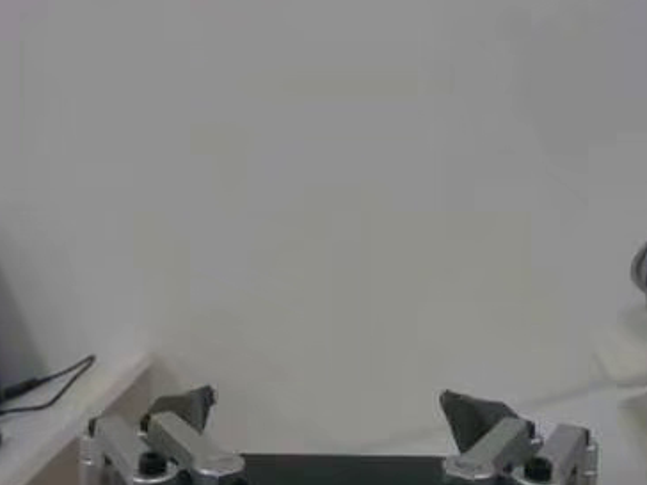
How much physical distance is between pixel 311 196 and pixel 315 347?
184 millimetres

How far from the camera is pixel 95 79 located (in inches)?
27.61

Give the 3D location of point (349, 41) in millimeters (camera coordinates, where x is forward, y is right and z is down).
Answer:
(658, 28, -223)

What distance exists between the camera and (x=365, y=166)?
0.675 metres

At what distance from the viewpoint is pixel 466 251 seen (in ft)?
2.213

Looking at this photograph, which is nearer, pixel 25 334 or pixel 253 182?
pixel 253 182

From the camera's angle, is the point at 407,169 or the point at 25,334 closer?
the point at 407,169

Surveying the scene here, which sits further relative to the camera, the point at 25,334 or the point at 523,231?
the point at 25,334

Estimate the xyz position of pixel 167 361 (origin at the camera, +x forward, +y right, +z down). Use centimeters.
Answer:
(74.2, -20.0, 15.3)

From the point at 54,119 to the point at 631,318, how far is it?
0.662 meters

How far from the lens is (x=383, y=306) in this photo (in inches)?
27.41

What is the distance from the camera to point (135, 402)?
0.743 m

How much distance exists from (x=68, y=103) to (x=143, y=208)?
15.7cm

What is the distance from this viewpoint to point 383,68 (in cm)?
65.7

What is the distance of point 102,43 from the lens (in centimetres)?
69.4

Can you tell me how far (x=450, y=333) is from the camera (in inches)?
27.19

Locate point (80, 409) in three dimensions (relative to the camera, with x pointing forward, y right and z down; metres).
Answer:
(0.578, -0.245, 0.169)

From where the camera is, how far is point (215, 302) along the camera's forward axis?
72.2cm

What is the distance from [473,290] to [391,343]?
0.376ft

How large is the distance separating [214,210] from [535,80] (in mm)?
391

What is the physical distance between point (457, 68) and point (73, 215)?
19.50 inches
